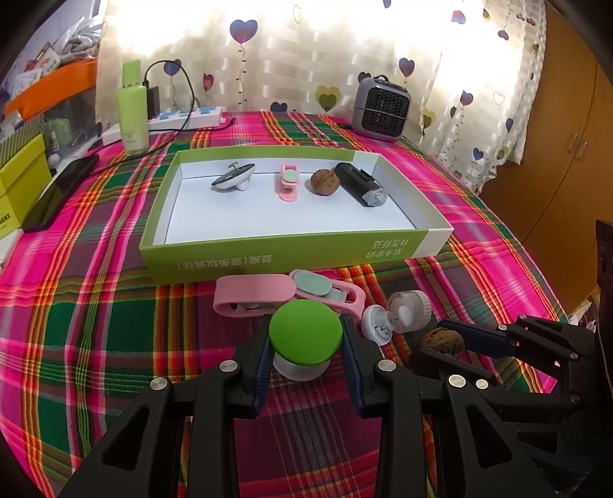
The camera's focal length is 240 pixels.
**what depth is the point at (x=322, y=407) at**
The point at (x=322, y=407) sits about 0.108m away.

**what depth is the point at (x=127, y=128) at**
The point at (x=127, y=128) sits about 0.227m away.

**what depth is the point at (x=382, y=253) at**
The point at (x=382, y=253) sits about 0.173m away.

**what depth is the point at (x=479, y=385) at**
The point at (x=479, y=385) sits about 0.060m away.

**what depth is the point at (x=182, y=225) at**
The point at (x=182, y=225) sits about 0.176m away.

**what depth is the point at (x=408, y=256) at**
The point at (x=408, y=256) sits about 0.189m away.

